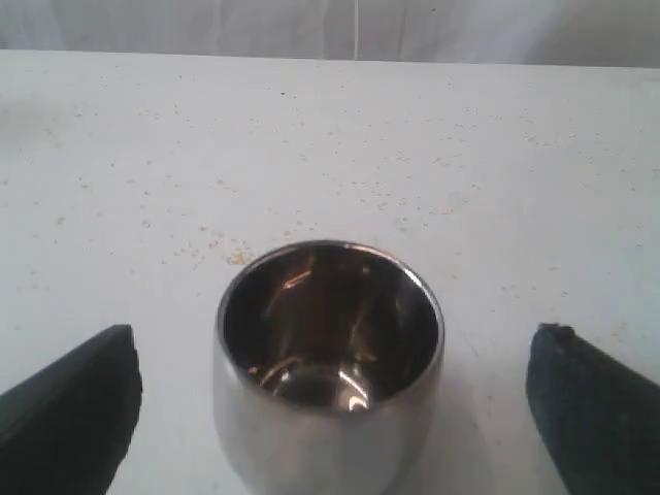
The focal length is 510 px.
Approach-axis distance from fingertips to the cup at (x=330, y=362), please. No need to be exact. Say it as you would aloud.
seven centimetres

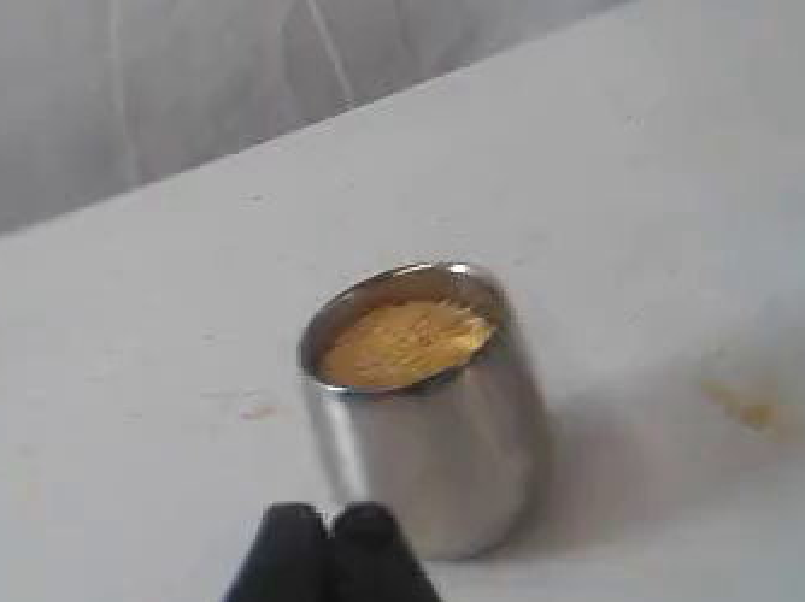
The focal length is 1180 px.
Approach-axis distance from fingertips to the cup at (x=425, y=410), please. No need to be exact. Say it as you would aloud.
nineteen centimetres

